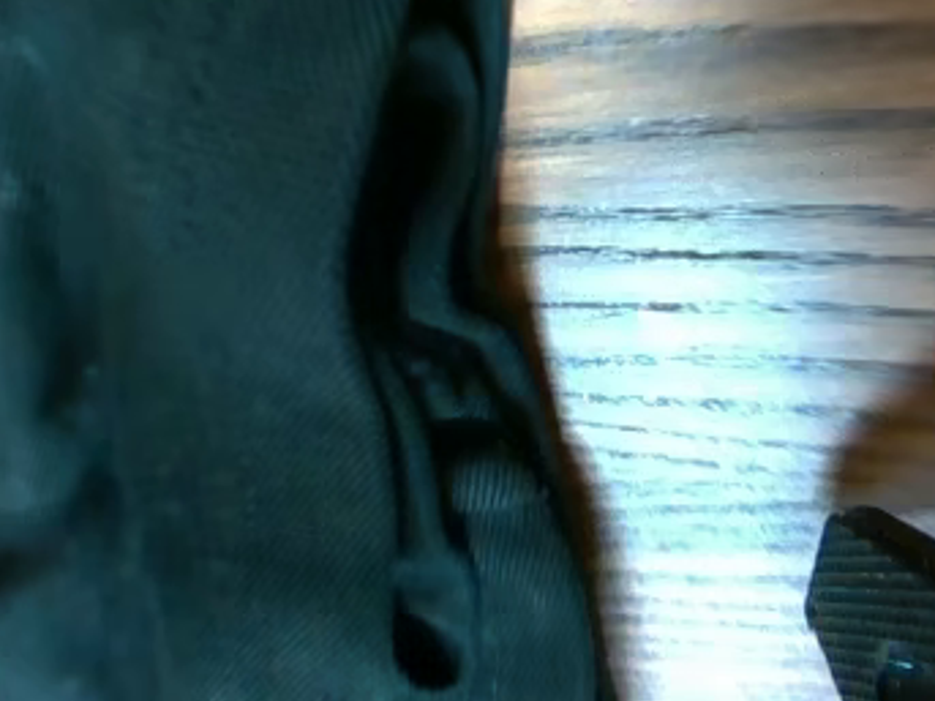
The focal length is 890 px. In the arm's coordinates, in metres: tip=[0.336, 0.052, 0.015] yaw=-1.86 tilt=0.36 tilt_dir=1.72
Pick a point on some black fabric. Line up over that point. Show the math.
Black fabric: pixel (23, 15)
Where the gripper would land: (437, 459)
Error right in the picture ≈ -0.052 m
Error up in the picture ≈ 0.047 m
Picture right, in the arm's axes = (cos(yaw), sin(yaw)) = (cos(-1.86), sin(-1.86)) = (-0.285, -0.958)
Picture up, in the arm's axes = (-sin(yaw), cos(yaw)) = (0.958, -0.285)
Move = error right × picture right + error up × picture up = -0.052 × (-0.285, -0.958) + 0.047 × (0.958, -0.285) = (0.060, 0.036) m
New position = tip + move = (0.336, 0.052) + (0.060, 0.036) = (0.396, 0.088) m
Length of the move = √(0.060² + 0.036²) = 0.070 m
Lined up to begin with (within 0.02 m)? 0.070 ≥ 0.02, so no
